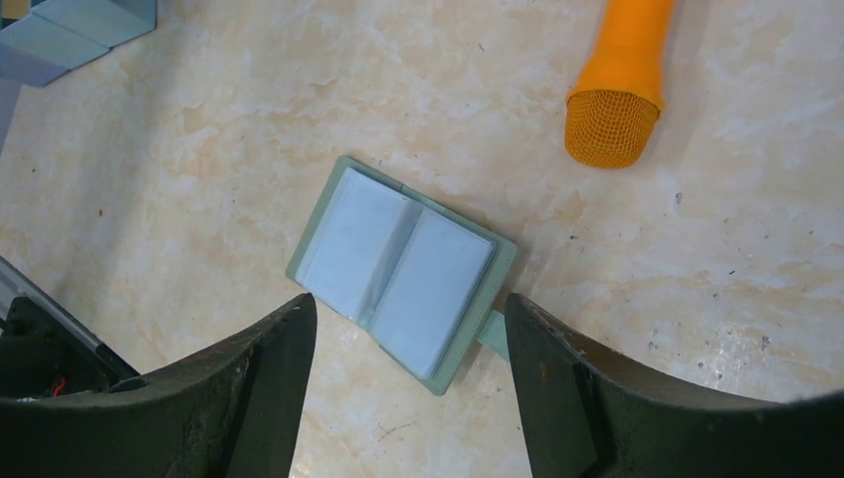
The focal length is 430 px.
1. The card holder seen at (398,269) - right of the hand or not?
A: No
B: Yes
A
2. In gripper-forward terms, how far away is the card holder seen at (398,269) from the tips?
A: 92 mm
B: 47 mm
A
